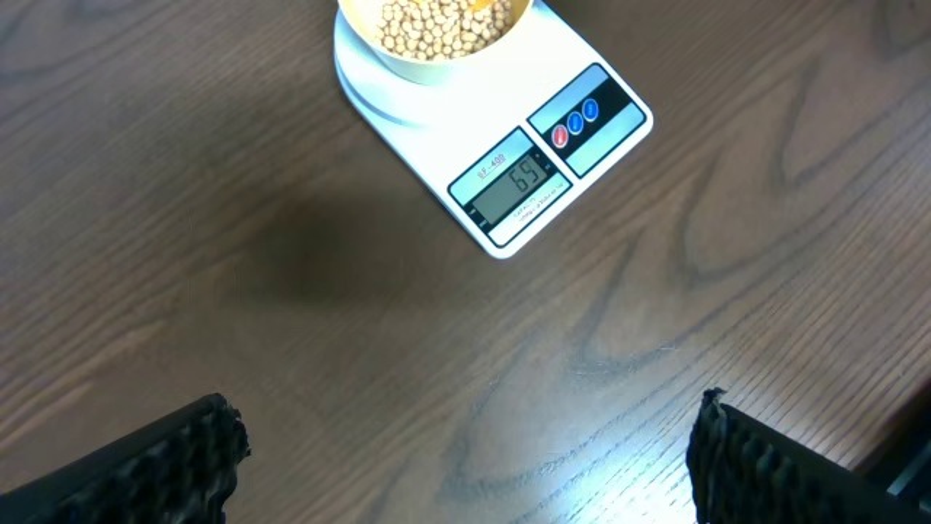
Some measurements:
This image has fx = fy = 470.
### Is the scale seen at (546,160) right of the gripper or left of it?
right

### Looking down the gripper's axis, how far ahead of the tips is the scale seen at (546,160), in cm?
24.9 cm

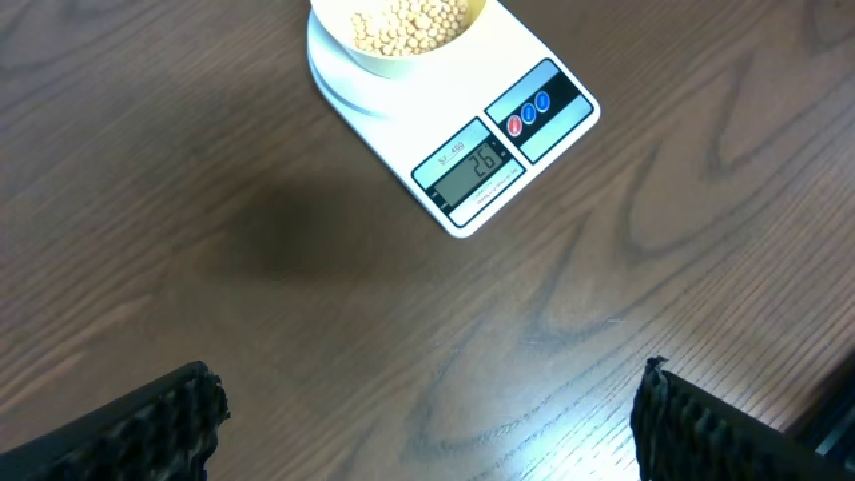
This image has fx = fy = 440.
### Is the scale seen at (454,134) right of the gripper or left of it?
right

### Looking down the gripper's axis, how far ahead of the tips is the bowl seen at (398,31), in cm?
27.1 cm

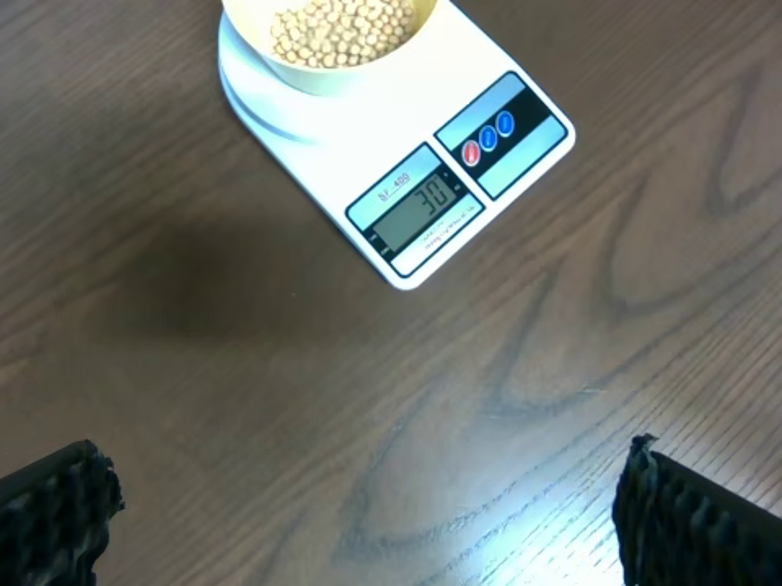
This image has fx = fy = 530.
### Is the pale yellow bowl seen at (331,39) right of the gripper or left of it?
left

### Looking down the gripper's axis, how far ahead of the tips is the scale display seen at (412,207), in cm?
23.8 cm

